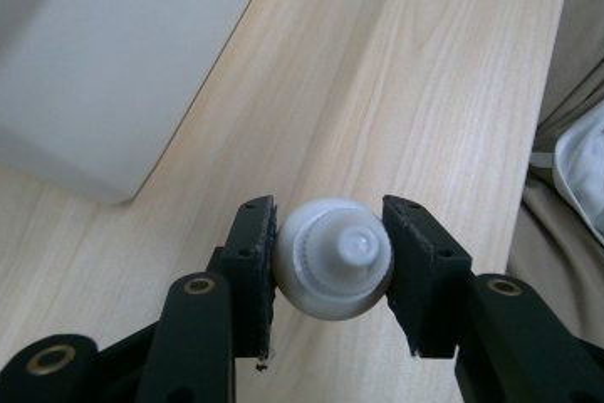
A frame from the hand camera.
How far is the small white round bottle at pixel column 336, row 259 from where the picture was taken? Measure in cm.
7.8 cm
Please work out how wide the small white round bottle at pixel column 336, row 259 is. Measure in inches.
1.1 in
